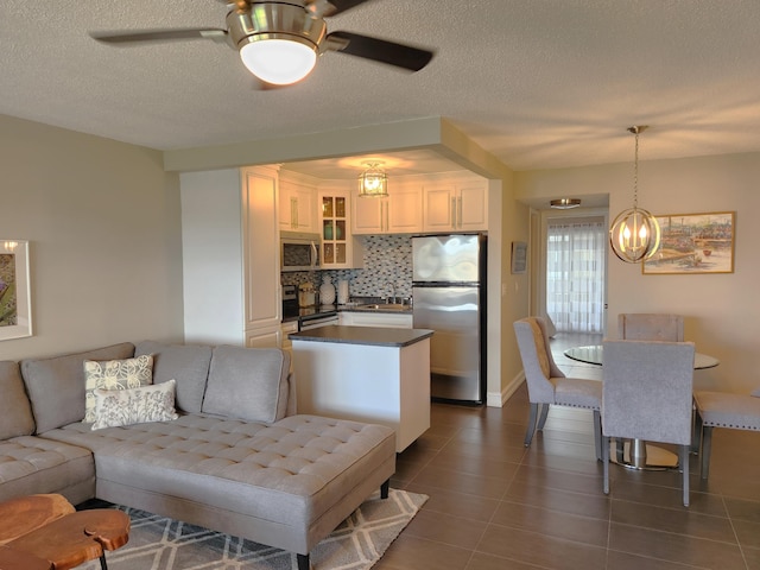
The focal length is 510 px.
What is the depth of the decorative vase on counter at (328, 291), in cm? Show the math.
Edge pixels: (327, 274), (327, 305)
Actual size ≈ 37.5 cm
Size in pixels = 305 − 274 = 31 px
Depth = focal length × actual size / size in pixels = 510 × 37.5 / 31 = 616.9 cm
